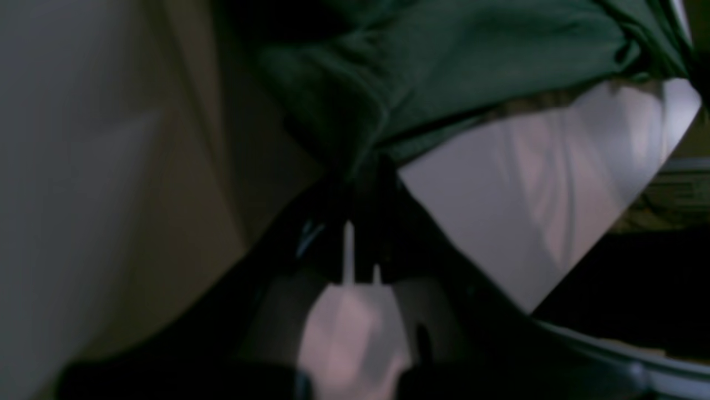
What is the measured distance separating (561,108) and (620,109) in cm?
14.9

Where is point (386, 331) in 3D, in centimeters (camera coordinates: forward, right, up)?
(14.6, 1.2, -6.2)

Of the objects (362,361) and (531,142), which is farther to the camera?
(531,142)

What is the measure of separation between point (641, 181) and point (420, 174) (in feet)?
1.281

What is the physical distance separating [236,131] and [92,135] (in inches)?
1.59

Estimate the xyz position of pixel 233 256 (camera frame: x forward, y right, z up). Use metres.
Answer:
(0.108, -0.046, -0.019)

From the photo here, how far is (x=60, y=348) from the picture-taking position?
82 millimetres

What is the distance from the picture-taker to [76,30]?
8.5 centimetres

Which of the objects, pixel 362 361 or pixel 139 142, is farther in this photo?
pixel 362 361

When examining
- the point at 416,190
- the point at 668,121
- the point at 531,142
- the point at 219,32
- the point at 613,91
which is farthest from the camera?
the point at 668,121

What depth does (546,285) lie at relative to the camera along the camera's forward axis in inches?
9.33

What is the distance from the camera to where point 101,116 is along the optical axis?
0.289ft

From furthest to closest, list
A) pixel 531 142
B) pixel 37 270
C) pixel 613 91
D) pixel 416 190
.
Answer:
1. pixel 613 91
2. pixel 531 142
3. pixel 416 190
4. pixel 37 270

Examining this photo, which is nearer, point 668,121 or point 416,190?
point 416,190

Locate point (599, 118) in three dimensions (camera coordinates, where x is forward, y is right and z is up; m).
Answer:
(0.301, 0.241, 0.086)

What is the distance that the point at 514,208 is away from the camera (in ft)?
0.698

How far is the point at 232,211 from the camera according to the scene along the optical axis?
0.108 metres

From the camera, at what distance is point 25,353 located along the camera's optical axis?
0.078 metres

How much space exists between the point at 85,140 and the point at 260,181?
0.169ft

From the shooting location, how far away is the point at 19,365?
0.078 meters

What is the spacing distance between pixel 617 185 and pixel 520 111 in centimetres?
20.7

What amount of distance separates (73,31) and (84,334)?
0.087 meters

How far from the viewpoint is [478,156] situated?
190mm
